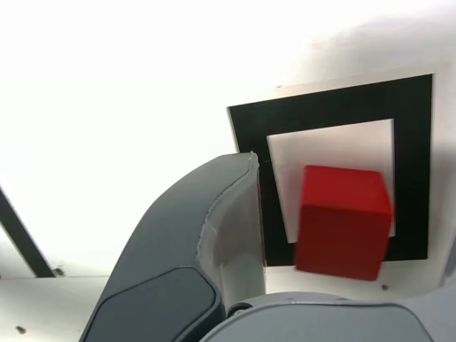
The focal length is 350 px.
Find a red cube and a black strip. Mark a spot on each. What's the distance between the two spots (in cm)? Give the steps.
Red cube: at (345, 218), depth ~ 15.2 cm
Black strip: at (1, 207), depth ~ 24.2 cm
Gap across the image ~ 21.8 cm
Depth gap = 24.2 - 15.2 = 9.0 cm
Distance = sqrt(gap across the image**2 + depth gap**2) = sqrt(21.8**2 + 9.0**2) = 23.6 cm
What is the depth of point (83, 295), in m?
0.273
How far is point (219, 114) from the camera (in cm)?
18.0
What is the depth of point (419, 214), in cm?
18.8
